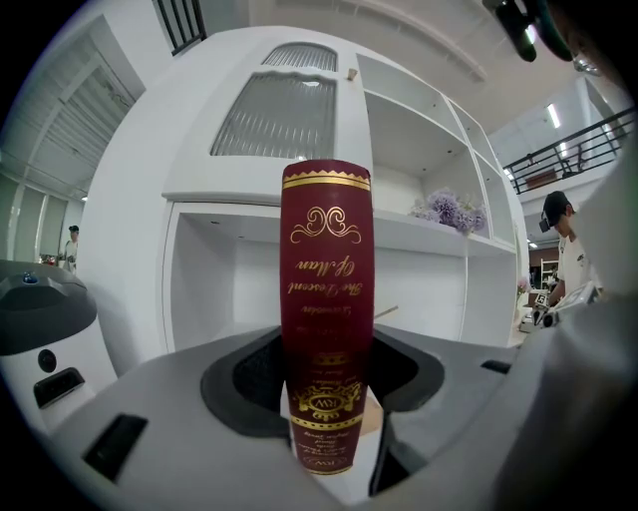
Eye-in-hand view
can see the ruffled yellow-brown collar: NO
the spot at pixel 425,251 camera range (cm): 47.8
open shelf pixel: 229,289
